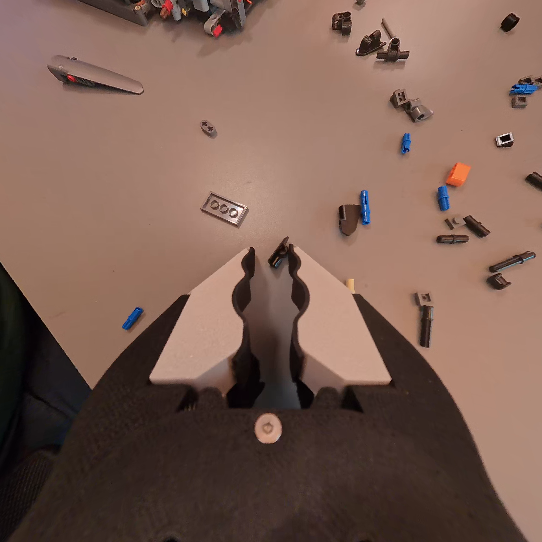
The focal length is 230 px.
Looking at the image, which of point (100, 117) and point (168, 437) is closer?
point (168, 437)

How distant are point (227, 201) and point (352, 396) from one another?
148 mm

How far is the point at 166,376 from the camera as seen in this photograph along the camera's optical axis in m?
0.063

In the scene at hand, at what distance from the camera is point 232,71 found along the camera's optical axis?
20.1cm

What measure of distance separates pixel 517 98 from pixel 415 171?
90 millimetres

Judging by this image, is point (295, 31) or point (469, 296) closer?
point (469, 296)

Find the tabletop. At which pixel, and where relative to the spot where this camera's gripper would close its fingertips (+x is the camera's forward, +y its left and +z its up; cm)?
(176,164), offset (3.1, 7.7, 7.1)

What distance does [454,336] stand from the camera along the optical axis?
133mm

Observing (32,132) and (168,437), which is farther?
(32,132)

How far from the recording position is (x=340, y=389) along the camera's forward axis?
0.063 meters

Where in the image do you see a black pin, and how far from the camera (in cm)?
(278, 254), 15.1 cm

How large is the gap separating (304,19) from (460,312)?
278 mm

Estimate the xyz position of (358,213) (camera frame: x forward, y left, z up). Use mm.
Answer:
(152, -59, 38)

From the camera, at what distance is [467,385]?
0.126 metres

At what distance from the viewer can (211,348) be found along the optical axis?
0.233ft

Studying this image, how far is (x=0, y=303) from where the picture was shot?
0.214 meters

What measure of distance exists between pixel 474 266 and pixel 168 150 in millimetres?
237

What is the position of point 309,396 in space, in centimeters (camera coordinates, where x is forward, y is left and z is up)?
(13.2, -2.2, -7.3)

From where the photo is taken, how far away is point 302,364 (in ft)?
0.236
